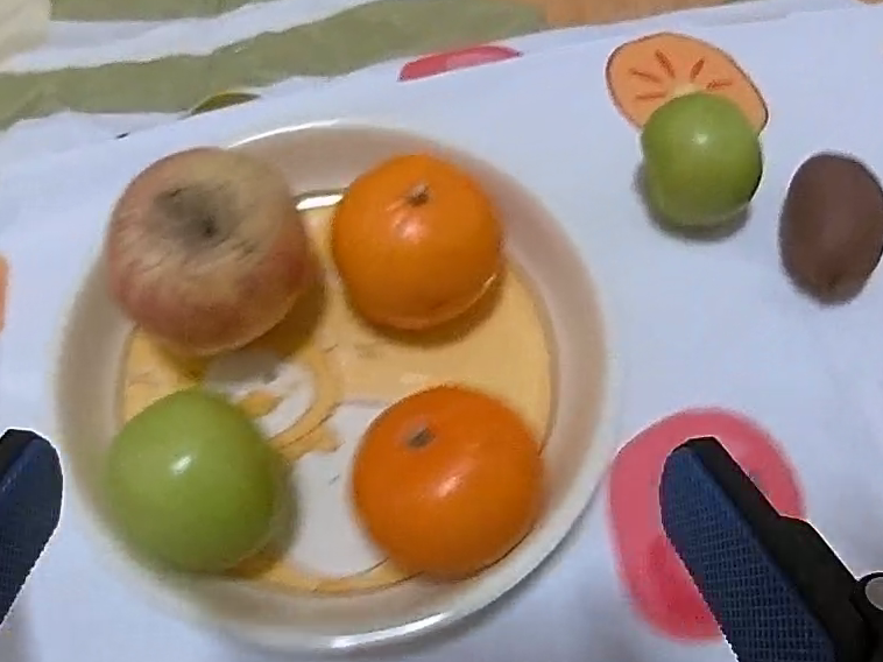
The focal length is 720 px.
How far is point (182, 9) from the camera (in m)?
0.70
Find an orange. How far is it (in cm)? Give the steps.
Pixel: (449, 465)
Edges: (380, 547), (515, 412)
Span in the image = √((515 − 380)² + (547 − 412)²) = 191 px
Physical span ≈ 5.4 cm
Depth = focal length × physical span ÷ span in the image = 720 × 5.4 ÷ 191 = 20.4 cm
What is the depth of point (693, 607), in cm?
19.9
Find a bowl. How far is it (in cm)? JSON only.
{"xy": [325, 591], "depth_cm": 21.0}
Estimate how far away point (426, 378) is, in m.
0.25
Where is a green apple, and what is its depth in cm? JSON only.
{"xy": [190, 476], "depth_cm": 19.2}
